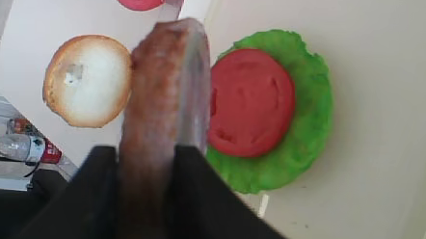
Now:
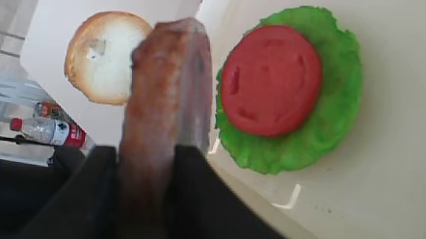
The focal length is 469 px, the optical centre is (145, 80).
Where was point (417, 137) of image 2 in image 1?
[385, 153]
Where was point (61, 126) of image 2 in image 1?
[36, 142]
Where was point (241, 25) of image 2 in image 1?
[216, 46]
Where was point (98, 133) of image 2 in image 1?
[77, 153]
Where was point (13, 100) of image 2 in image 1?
out of view
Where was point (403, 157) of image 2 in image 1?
[373, 172]
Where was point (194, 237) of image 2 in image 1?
on the gripper
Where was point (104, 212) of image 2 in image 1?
on the gripper
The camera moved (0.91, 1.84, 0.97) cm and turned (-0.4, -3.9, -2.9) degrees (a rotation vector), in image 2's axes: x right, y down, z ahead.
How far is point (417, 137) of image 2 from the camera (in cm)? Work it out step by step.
In image 1: (385, 153)
Lens distortion: small
Without the rotation = (385, 153) rotated by (0.4, 3.9, 2.9) degrees = (422, 166)
Disparity in y = 166 - 137 = 29 px
Pixels from centre = 166 - 80 = 86 px
Depth = (focal length × move down - pixels from centre × move ahead) / disparity = (469 × 1.84 - 86 × 0.97) / 29 = (862.96 - 83.42) / 29 = 779.54 / 29 = 26.9 cm
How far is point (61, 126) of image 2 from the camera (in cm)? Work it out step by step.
In image 1: (36, 142)
Lens distortion: small
Without the rotation = (36, 142) rotated by (0.4, 3.9, 2.9) degrees = (66, 133)
Disparity in y = 133 - 126 = 7 px, too small to triangulate
Estimated depth ≈ 113.8 cm
